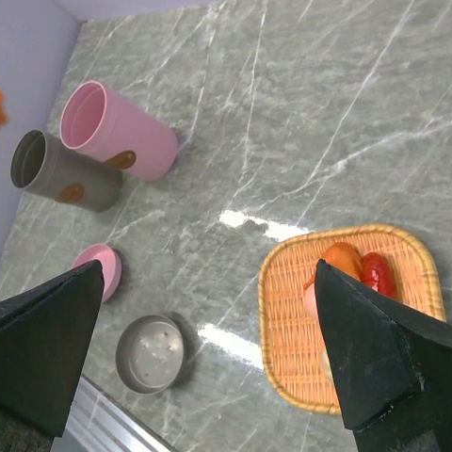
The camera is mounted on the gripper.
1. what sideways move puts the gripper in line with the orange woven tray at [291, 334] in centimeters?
Right 9.1 centimeters
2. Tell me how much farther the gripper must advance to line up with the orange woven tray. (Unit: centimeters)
10.2 centimeters
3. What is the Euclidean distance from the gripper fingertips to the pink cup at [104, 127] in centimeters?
42.4 centimeters
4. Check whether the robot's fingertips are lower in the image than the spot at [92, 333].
No
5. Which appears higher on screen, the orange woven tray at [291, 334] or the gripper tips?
The gripper tips
